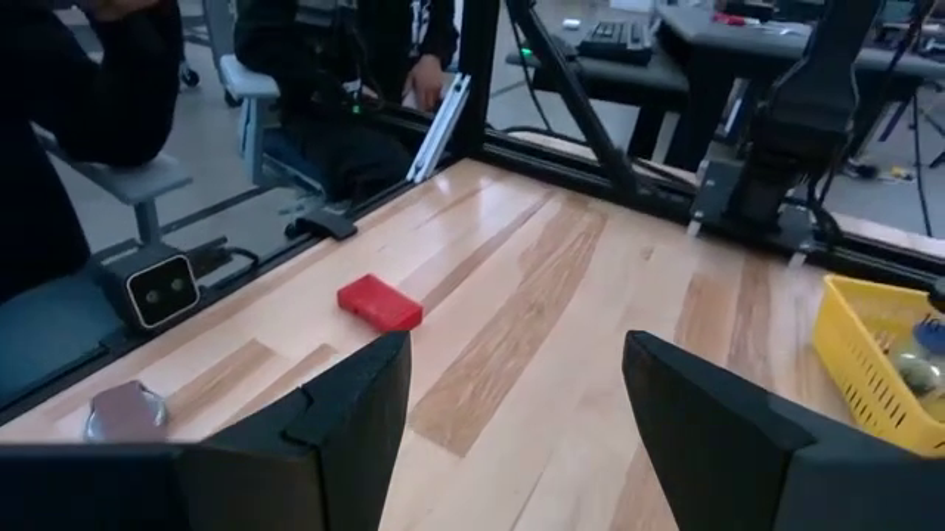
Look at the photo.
Suppose another picture is butted against this photo's right edge. Is the bar nearer that shared border than the opposite edge?
no
If the column index for the block at <381, 301> were accidentally copied from the bar, would it be too large or too small, with columns numbered left to right?
too small
Sorting by position in the frame with the lowest in the image listed first, which of the bar or the block at <381, 301> comes first?
the bar
From the wrist camera's view, if the gripper slides left, is it moving toward or away from the block at <381, 301>?
toward
